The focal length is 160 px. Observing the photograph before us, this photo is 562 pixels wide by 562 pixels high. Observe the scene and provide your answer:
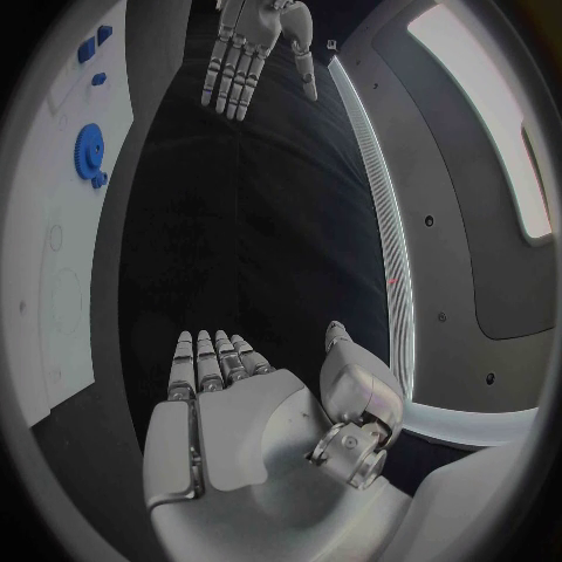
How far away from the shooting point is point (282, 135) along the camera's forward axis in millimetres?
907

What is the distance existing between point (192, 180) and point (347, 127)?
1672 millimetres

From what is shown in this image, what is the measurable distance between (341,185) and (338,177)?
2.37 inches

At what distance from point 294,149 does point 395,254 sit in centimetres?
99.1

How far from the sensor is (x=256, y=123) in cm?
83.0

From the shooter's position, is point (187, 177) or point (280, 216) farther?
point (280, 216)

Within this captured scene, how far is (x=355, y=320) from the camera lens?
0.880 m

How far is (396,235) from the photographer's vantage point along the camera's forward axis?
106.8 centimetres

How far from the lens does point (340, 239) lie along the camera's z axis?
98.9 centimetres

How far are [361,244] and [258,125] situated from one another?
98.3cm

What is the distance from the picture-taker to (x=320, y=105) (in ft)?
3.772

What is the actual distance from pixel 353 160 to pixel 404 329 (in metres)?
1.222

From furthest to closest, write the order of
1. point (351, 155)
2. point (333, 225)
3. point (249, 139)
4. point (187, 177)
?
point (351, 155), point (333, 225), point (249, 139), point (187, 177)

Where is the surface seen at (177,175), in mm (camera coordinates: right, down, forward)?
(-379, -321, 479)

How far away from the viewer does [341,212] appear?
3.383ft

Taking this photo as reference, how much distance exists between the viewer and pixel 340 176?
1091 millimetres

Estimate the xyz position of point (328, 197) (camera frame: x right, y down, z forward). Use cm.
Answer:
(35.3, -45.7, 99.8)

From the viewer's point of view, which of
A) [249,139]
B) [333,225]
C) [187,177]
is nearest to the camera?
[187,177]

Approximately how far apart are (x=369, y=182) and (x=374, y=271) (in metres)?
0.735

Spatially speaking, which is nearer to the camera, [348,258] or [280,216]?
[280,216]

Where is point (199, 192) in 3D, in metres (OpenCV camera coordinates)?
(-0.287, -0.260, 0.510)

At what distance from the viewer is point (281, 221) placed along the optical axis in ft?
2.683

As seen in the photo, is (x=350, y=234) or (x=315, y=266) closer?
(x=315, y=266)
